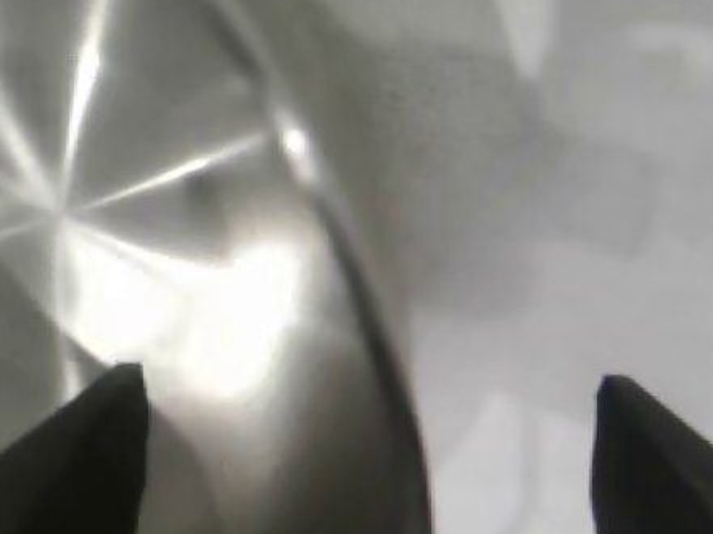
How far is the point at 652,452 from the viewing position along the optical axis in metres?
0.101

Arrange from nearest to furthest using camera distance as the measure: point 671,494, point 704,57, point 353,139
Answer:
point 671,494
point 704,57
point 353,139

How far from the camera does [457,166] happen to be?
7.84 inches

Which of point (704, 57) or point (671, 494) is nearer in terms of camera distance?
point (671, 494)

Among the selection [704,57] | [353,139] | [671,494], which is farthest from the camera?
[353,139]

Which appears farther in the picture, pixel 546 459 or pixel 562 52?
pixel 546 459

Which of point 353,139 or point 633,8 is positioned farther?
point 353,139

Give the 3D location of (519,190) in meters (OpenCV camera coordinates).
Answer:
(0.039, -0.018, 0.197)

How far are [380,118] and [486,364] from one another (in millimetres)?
70

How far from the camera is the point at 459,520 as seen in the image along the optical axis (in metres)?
0.237

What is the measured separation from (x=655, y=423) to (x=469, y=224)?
103 millimetres

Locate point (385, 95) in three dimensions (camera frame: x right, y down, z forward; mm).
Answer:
(7, -42, 198)

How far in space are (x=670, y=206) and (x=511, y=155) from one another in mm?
38

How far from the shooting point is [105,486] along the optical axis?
0.107 metres

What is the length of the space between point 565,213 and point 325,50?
70 mm

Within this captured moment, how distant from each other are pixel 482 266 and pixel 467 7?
0.063m

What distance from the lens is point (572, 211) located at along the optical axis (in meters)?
0.194

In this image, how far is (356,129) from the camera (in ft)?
0.668

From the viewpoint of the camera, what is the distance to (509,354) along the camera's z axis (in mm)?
213

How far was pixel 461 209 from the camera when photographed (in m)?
0.203

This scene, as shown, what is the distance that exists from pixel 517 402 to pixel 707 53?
98mm

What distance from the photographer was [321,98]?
202mm

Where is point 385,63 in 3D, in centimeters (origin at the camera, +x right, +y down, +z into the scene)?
(0.7, -4.9, 19.6)
